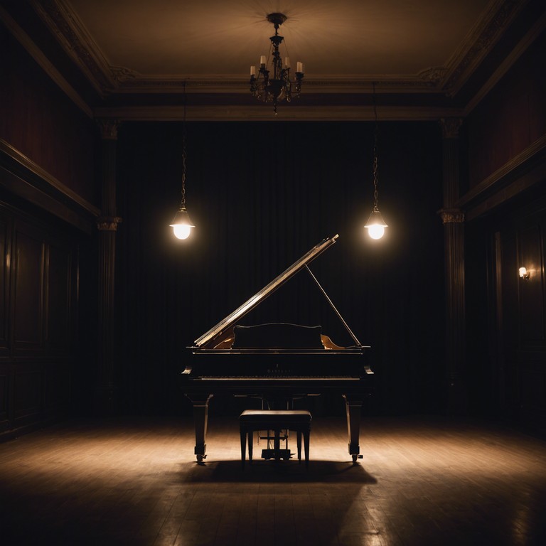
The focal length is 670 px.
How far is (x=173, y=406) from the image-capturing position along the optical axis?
9117 mm

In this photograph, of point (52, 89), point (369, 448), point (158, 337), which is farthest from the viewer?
point (158, 337)

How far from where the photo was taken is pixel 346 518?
3766mm

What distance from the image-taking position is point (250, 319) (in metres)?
9.24

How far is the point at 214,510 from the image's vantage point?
13.1 feet

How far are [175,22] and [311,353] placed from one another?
3.84 m

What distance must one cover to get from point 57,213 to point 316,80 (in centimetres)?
365

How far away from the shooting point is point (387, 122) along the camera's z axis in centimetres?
952

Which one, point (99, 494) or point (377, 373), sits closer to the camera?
point (99, 494)

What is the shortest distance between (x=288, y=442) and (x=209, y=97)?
4763 mm

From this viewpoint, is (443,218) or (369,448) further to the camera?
(443,218)

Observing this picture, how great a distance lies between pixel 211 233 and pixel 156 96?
2.01 m

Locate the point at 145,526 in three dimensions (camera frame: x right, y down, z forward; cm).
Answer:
(-69, 138, 361)

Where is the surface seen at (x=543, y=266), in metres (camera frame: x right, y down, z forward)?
(2.92, -0.07, 7.18)

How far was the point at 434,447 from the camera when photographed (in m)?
6.43

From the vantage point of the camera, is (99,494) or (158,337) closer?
(99,494)

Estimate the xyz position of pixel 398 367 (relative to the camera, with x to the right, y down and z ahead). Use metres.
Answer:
(1.73, 1.31, 9.17)

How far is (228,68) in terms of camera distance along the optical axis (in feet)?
27.1

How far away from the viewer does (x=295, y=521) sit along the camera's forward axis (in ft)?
12.2

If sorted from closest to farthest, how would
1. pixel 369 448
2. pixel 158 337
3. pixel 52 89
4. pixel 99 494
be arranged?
pixel 99 494
pixel 369 448
pixel 52 89
pixel 158 337

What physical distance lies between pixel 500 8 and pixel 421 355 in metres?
4.59

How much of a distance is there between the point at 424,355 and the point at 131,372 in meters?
4.06

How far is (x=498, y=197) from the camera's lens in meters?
7.63
